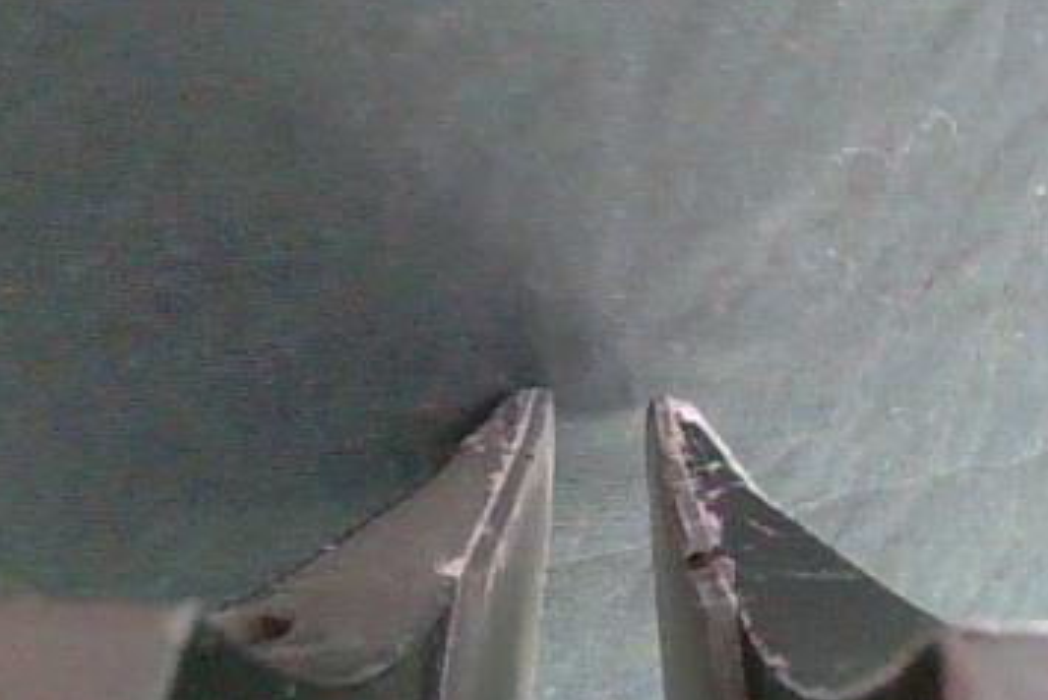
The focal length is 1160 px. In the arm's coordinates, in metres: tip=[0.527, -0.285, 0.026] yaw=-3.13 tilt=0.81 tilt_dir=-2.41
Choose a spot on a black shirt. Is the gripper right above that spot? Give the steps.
Black shirt: at (249, 1)
Going straight down, the gripper lands at: (568, 411)
Offset right in the image ≈ -0.038 m
Offset up in the image ≈ 0.056 m
Image right, in the arm's axes = (cos(yaw), sin(yaw)) = (cos(-3.13), sin(-3.13)) = (-1.000, -0.012)
Image up, in the arm's axes = (-sin(yaw), cos(yaw)) = (0.012, -1.000)
Move = offset right * image right + offset up * image up = -0.038 * (-1.000, -0.012) + 0.056 * (0.012, -1.000) = (0.039, -0.056) m
Goal = tip + move = (0.527, -0.285) + (0.039, -0.056) = (0.566, -0.341) m
Distance to move = sqrt(0.039^2 + (-0.056)^2) = 0.068 m
Lined up (within 0.02 m)? 0.068 >= 0.02, so no
